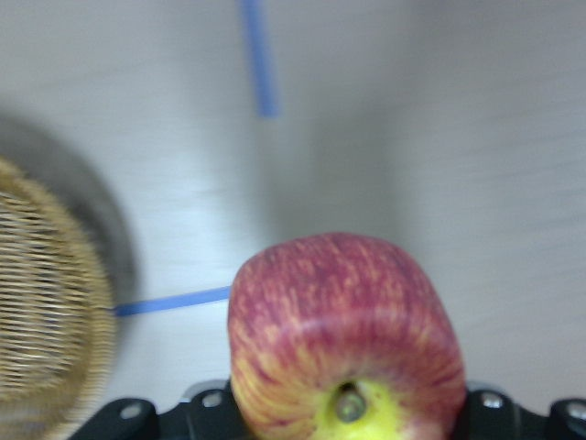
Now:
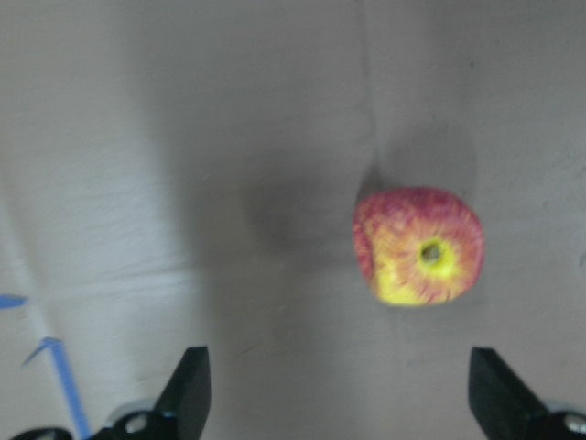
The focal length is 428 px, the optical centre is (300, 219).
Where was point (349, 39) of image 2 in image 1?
out of view
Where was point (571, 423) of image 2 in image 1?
on the gripper
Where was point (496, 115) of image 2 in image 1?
out of view
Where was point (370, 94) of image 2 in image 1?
out of view
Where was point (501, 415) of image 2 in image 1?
on the gripper
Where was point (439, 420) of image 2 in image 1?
out of view
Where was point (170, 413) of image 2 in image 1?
on the gripper
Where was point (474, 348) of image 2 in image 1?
on the gripper
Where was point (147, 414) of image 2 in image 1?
on the gripper
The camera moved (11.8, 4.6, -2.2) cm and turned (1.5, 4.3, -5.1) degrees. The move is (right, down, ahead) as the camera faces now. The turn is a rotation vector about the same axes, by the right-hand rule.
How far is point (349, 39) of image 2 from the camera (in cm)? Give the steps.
Same point in image 1: out of view, so can't triangulate
Estimated depth ≈ 25.9 cm
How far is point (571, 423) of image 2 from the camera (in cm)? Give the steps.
Same point in image 1: it moves with the camera, so can't triangulate
Estimated depth ≈ 9.6 cm
